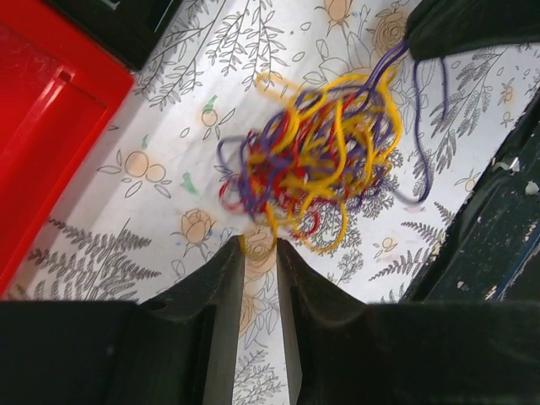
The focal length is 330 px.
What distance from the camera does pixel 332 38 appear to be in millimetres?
176

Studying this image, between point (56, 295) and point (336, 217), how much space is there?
15.9 cm

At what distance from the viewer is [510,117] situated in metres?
0.224

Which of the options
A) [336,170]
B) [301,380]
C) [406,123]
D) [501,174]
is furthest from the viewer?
[501,174]

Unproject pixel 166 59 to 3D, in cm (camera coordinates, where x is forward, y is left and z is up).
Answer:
(15.6, 4.6, 6.9)

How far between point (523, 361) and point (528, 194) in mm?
285

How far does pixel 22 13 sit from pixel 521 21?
0.156 meters

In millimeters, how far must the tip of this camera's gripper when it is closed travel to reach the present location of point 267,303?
69

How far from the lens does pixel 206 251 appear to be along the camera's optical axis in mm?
184

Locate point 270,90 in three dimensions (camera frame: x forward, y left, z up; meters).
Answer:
(0.173, -0.004, 0.060)

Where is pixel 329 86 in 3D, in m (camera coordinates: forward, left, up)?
(0.182, -0.036, 0.066)

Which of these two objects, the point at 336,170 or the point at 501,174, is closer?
the point at 336,170

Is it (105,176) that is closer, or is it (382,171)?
(105,176)

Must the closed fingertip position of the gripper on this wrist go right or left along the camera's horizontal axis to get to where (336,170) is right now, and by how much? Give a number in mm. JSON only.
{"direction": "right", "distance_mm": 36}

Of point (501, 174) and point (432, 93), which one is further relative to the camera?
point (501, 174)

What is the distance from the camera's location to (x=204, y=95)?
6.49 inches

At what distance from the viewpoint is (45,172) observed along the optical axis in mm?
120

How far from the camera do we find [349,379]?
0.037 metres

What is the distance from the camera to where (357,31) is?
0.587 ft

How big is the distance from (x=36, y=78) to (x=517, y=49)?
0.879 feet

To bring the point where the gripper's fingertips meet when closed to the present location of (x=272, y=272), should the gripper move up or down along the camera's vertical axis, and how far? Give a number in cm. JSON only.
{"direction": "down", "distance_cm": 2.2}

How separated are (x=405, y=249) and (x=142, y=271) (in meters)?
0.169

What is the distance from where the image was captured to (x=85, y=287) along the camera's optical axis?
0.559 ft

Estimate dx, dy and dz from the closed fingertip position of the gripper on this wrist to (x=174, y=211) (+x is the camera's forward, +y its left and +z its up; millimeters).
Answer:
(25, 45, 15)

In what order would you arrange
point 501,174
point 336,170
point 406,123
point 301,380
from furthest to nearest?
1. point 501,174
2. point 406,123
3. point 336,170
4. point 301,380

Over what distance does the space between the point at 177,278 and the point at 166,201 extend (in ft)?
0.146

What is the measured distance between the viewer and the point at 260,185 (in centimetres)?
16.6
